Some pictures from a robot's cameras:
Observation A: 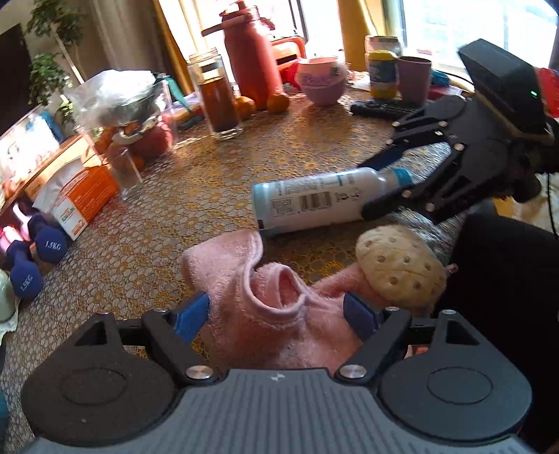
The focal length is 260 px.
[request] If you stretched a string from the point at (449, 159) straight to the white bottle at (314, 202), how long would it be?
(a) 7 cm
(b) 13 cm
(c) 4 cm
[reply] b
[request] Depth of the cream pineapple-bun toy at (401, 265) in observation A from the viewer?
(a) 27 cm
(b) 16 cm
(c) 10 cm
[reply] b
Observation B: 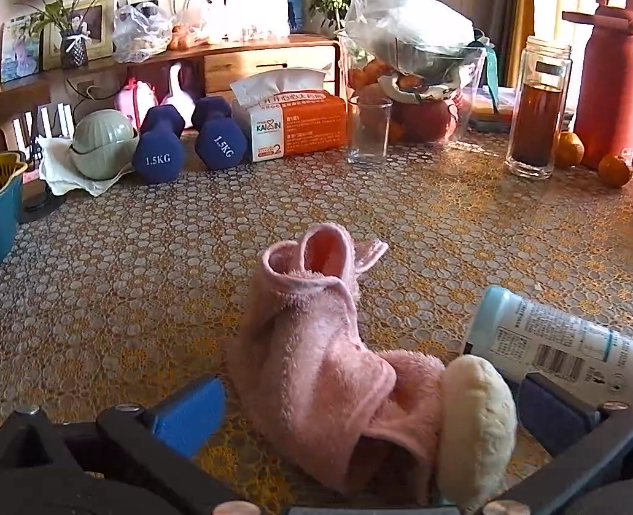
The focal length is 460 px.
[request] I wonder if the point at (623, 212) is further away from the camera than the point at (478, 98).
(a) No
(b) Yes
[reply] a
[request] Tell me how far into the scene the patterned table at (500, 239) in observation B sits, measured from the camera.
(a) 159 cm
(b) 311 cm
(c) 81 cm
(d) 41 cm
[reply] d
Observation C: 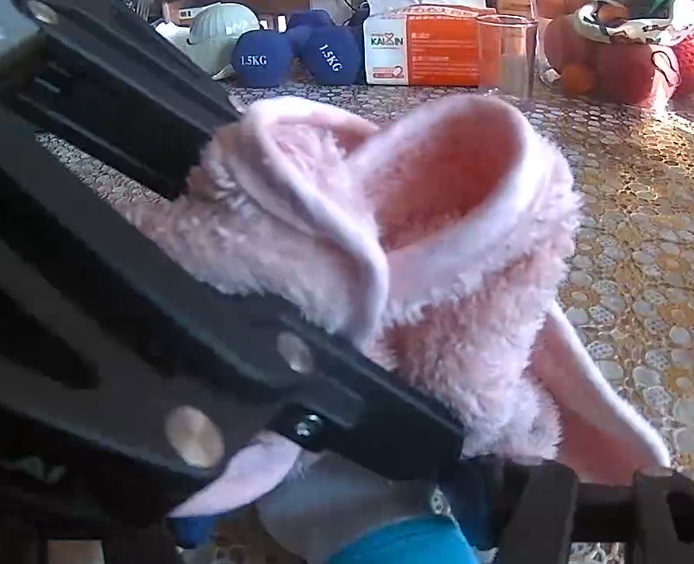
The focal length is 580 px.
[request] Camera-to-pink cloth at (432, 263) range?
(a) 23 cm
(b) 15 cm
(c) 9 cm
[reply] c
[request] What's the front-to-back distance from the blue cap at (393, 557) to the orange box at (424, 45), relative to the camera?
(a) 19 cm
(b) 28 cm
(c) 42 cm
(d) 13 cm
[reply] c
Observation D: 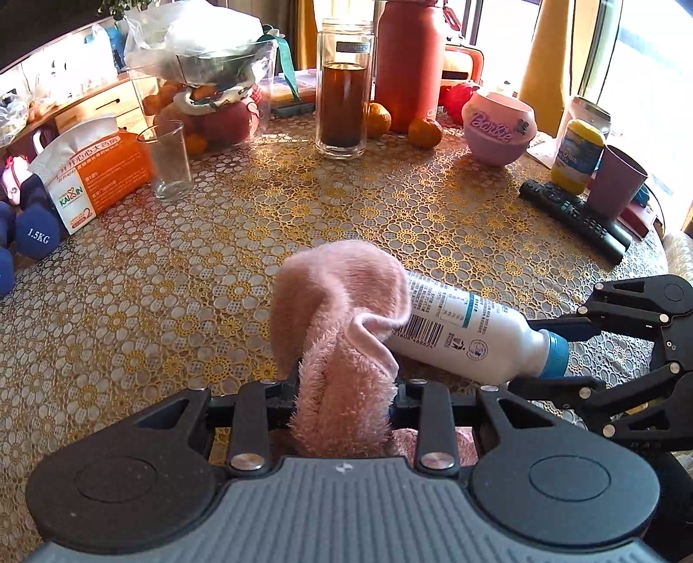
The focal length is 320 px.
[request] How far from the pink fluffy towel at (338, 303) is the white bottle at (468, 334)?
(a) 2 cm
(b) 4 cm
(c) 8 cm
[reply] c
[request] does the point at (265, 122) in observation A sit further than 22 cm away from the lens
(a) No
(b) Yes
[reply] b
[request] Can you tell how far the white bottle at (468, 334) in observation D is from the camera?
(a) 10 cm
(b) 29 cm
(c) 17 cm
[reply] c
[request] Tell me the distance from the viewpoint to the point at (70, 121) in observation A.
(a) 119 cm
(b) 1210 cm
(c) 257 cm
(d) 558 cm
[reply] a
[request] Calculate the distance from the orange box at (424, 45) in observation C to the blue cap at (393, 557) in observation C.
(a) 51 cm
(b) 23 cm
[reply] a
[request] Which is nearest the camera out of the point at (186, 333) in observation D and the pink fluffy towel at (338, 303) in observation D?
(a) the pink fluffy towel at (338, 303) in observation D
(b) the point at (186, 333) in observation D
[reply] a
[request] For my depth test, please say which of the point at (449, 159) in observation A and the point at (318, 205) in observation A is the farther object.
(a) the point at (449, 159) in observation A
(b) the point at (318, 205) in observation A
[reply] b
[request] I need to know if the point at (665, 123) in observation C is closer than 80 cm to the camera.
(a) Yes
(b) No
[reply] a
